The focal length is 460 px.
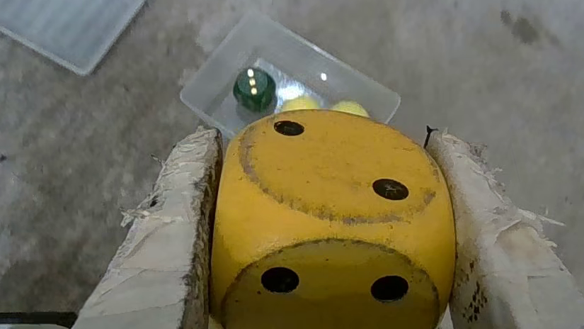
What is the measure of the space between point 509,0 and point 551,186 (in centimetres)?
31.7

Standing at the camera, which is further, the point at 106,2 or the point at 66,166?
the point at 106,2

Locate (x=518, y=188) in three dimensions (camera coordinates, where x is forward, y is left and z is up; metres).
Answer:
(0.659, -0.324, -0.035)

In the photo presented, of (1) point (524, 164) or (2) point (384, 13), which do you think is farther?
(2) point (384, 13)

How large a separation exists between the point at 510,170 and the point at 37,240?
2.302ft

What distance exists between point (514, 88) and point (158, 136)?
1.819ft

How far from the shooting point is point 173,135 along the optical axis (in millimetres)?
697

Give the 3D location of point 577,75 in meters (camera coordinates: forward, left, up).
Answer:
(0.713, -0.441, 0.137)

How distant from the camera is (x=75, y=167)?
27.52 inches

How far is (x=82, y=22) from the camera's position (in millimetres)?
779

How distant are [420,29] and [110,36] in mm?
515

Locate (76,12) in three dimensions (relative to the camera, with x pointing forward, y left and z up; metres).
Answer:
(0.785, 0.373, 0.262)

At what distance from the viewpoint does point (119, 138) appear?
27.96 inches

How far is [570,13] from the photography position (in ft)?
2.453

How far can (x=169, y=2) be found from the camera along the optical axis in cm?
78.5

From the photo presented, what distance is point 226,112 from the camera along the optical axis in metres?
0.716

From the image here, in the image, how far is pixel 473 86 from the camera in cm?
71.3

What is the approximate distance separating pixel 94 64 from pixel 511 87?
0.668m

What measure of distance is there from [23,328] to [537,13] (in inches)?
32.44

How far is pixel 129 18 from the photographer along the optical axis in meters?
0.775
